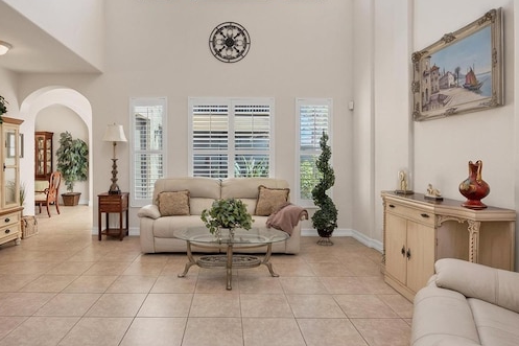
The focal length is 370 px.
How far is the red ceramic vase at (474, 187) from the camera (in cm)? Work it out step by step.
Edges: (468, 161), (482, 209)
Actual size ≈ 39.2 cm
Size in the image = √((482 - 468)² + (209 - 161)²) = 50 px
Depth = focal length · actual size / size in the image = 370 · 39.2 / 50 = 290.1 cm
